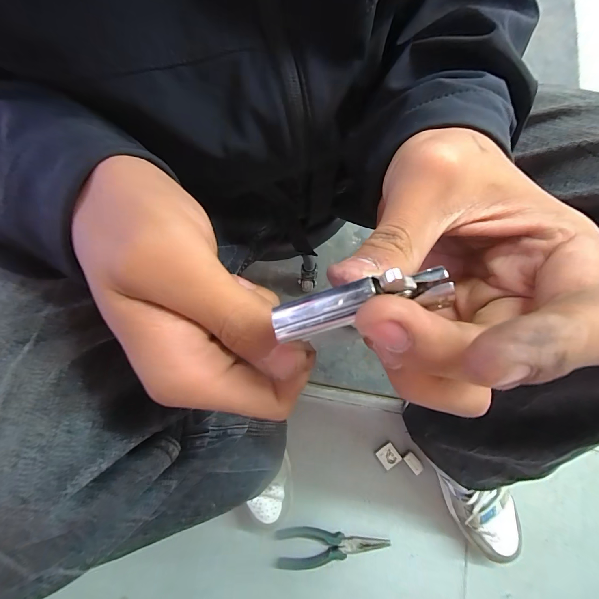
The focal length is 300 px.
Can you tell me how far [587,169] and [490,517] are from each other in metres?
0.535

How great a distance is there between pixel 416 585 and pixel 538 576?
221mm

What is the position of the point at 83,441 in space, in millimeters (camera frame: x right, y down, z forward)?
(-85, 56, 120)

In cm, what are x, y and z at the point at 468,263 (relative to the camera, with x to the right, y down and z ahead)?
(7.1, -1.5, 12.9)

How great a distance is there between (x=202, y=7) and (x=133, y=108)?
6.1 centimetres

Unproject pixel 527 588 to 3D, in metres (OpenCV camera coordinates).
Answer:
(0.407, 0.516, 0.545)

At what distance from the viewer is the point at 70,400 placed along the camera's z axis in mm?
119

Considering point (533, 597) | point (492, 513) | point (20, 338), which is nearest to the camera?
point (20, 338)

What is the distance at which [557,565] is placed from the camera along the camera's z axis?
546 millimetres

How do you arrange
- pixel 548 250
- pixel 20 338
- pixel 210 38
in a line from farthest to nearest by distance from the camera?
pixel 210 38, pixel 20 338, pixel 548 250

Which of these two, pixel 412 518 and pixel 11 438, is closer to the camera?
pixel 11 438

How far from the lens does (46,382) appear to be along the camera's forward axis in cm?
11.5

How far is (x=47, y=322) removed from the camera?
126 millimetres

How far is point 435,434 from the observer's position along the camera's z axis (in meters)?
0.452

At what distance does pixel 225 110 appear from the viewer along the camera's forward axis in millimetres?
182

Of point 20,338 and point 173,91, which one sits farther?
point 173,91

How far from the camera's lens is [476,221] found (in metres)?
0.112

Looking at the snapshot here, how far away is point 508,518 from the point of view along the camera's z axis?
0.506 m

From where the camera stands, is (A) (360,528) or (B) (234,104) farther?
(A) (360,528)

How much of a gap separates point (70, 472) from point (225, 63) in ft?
0.681

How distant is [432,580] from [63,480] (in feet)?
2.280

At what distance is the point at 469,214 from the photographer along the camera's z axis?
0.113 metres

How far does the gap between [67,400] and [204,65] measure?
0.179 m
